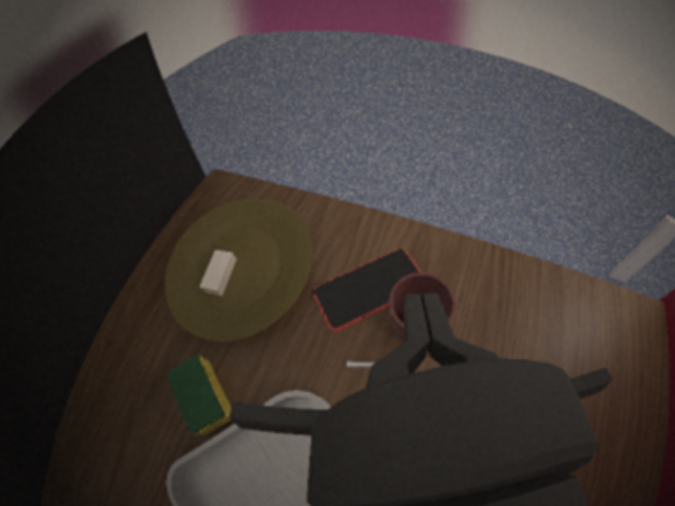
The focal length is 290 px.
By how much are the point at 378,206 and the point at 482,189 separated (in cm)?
67.0

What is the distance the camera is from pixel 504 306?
0.35 m

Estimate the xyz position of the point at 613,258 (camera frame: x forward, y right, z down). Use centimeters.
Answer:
(121.7, 169.3, 4.7)

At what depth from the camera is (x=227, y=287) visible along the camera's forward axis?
41.2 cm

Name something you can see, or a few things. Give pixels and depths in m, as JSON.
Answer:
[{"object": "plate", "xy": [254, 271], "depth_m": 0.422}, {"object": "tray", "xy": [252, 498], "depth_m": 0.253}, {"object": "phone", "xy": [363, 289], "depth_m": 0.385}, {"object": "cup", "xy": [418, 285], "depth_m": 0.318}, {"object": "sponge", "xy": [199, 396], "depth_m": 0.299}]

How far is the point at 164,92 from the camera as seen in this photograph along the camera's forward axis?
44.4 centimetres

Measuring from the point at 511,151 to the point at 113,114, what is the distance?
226.9 cm

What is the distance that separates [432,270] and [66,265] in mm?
618

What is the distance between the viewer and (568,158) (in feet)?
5.68

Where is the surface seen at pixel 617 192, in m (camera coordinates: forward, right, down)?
(1.496, 2.188, -0.475)

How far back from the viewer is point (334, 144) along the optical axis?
195.3cm

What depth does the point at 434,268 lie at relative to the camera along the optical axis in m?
0.40

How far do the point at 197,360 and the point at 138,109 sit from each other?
44.3cm

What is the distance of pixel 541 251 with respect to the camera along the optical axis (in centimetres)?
132.1

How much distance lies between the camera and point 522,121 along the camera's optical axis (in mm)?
2022

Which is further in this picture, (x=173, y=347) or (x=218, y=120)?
(x=218, y=120)

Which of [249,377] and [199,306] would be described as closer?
[249,377]

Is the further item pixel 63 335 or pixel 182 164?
pixel 182 164
